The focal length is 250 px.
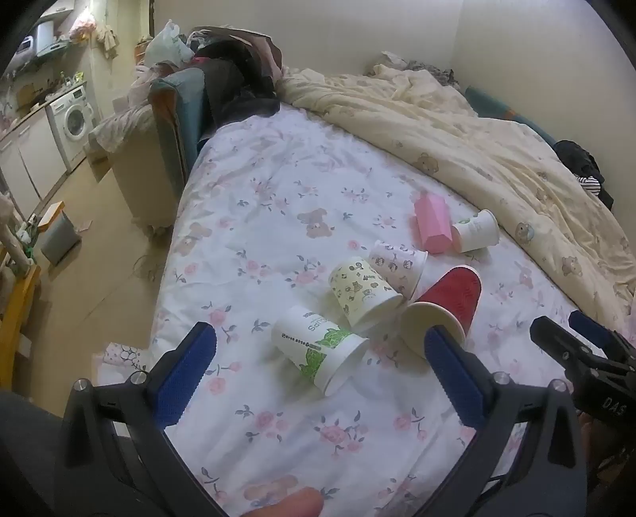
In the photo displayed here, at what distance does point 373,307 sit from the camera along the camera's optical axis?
24.1 cm

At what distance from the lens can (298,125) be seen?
2.191 feet

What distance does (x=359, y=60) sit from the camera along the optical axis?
3.927ft

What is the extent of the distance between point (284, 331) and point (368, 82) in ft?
4.242

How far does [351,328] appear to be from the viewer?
283mm

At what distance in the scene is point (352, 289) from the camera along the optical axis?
26.4 cm

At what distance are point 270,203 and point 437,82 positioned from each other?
1.288 m

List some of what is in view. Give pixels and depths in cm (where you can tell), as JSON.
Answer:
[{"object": "floral bed sheet", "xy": [278, 191], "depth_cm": 43.6}, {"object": "cream bear-print duvet", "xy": [477, 151], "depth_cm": 57.2}, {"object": "red ribbed cup", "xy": [445, 304], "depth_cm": 23.2}, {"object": "grey bin", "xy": [59, 238]}, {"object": "yellow patterned cup", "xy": [364, 292], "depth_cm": 25.5}, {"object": "white patterned cup", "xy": [397, 264], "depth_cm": 29.5}]

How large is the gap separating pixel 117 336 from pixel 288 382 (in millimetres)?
840

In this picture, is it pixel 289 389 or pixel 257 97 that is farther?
pixel 257 97

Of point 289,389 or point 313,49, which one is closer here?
point 289,389

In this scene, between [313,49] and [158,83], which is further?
[313,49]

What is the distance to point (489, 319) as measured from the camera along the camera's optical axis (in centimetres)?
30.7

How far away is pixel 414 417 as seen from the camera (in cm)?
21.6

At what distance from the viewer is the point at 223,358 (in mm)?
237

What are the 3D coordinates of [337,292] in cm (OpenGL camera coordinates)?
(2.1, -4.3, -28.1)

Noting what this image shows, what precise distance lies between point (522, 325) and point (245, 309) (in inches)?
17.08

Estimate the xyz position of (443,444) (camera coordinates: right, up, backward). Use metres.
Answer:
(0.137, -0.208, -0.183)
